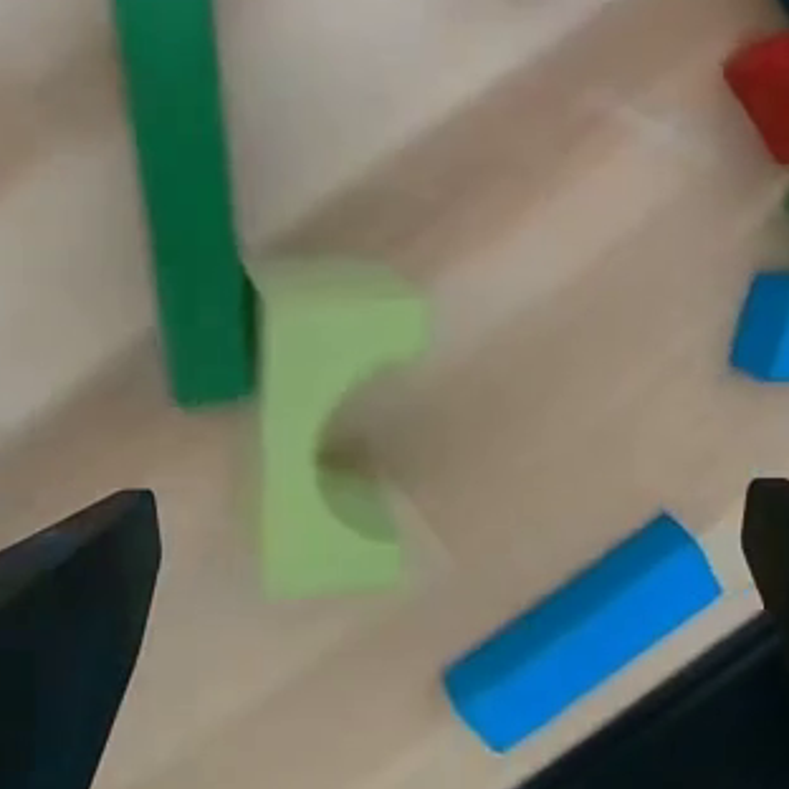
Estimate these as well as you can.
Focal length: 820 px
Which has less clearance from the photo's bottom edge, the dark green bar located at (178,163) or the light green arch? Answer: The light green arch.
Using only one horizontal arrow key, which one, right or left, walks a crosshair from the blue bar located at (585,630) onto the light green arch? Answer: Left.
Exchanging the light green arch with the dark green bar located at (178,163), does the light green arch travel toward the image's left or right side? Answer: Left.
Which direction would be a mistaken instruction for sliding from the dark green bar located at (178,163) over to the blue bar located at (585,630) in this image, left or right? Answer: Left.
With y measured downward from the top of the image, whose center has the lower y number, the light green arch or the blue bar located at (585,630)? Answer: The light green arch.
